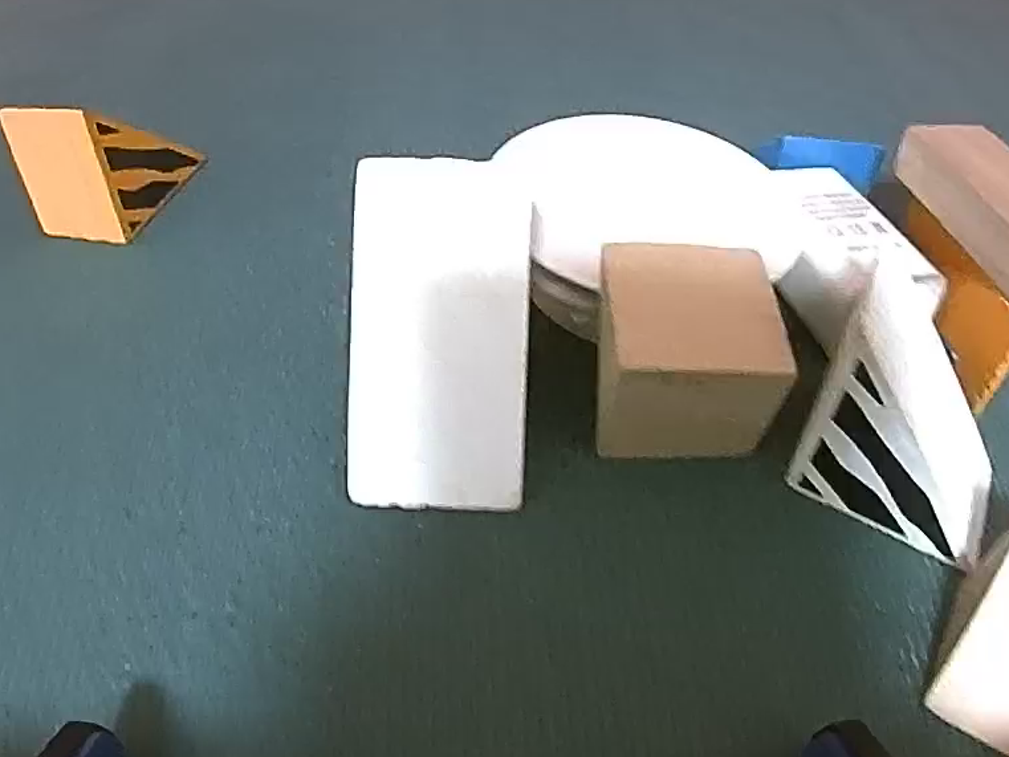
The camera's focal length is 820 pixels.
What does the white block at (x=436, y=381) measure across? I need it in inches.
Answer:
Around 1.1 inches, I'd say.
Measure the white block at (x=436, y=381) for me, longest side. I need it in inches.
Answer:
I'd say 2.3 inches.
